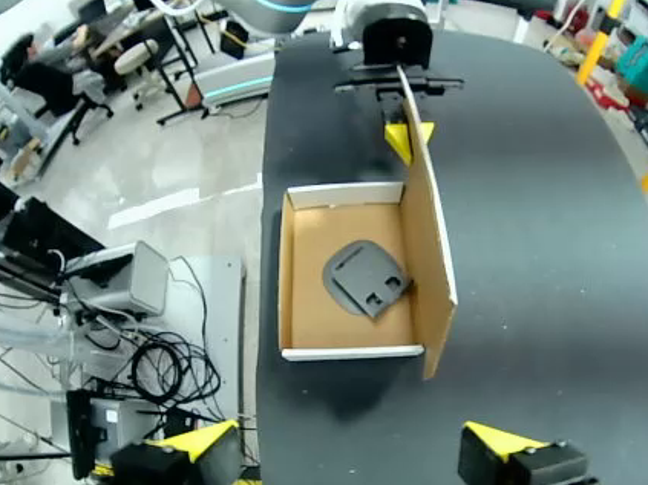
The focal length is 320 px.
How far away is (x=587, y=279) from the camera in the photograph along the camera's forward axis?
336 mm

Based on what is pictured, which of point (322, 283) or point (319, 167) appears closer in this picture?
point (322, 283)

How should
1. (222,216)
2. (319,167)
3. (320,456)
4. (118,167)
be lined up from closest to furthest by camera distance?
1. (320,456)
2. (319,167)
3. (222,216)
4. (118,167)

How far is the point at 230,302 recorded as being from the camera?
1093 mm

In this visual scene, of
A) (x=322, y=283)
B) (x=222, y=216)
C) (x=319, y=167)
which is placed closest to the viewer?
(x=322, y=283)

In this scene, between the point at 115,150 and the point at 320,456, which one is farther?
the point at 115,150

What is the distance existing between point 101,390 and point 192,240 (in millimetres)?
744

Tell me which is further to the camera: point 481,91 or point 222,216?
point 222,216

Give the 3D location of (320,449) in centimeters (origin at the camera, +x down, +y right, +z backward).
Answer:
(21.8, -0.6, -29.1)

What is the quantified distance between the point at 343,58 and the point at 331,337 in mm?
547

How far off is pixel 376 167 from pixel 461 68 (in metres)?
0.349

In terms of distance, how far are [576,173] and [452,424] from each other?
1.499 feet

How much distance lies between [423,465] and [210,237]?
125.2 cm

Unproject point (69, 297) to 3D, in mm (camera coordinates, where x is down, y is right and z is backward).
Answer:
(148, -978, -934)

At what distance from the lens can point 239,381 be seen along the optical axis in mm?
990

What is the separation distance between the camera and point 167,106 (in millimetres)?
1909

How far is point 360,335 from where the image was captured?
33.9cm

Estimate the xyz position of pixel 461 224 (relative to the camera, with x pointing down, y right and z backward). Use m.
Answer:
(-0.029, 0.177, -0.390)

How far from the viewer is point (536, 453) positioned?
57mm

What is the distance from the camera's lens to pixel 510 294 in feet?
1.119

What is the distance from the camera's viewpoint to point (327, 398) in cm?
31.5

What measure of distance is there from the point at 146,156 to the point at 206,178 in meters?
0.570

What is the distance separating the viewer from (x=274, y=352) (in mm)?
346
